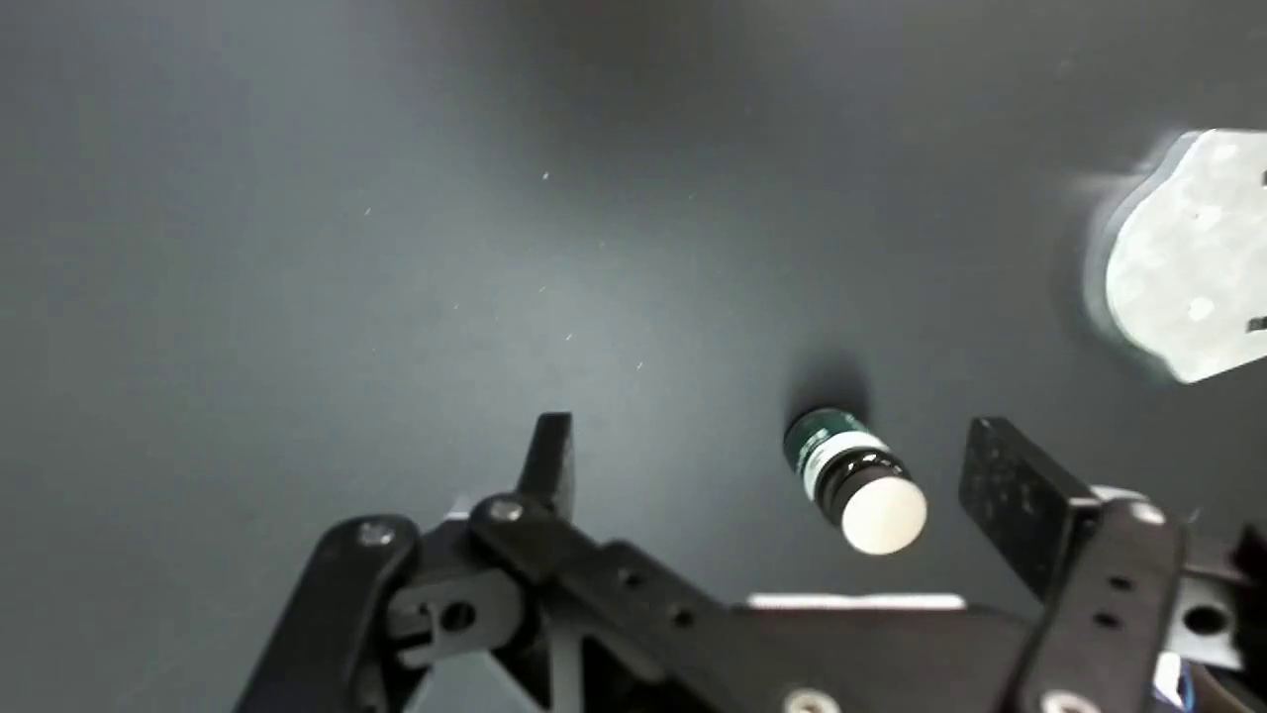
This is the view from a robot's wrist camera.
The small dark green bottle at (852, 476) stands 0.126 meters high.
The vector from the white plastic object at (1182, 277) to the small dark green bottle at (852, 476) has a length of 0.303 meters.
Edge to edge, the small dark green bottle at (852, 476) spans 0.060 meters.
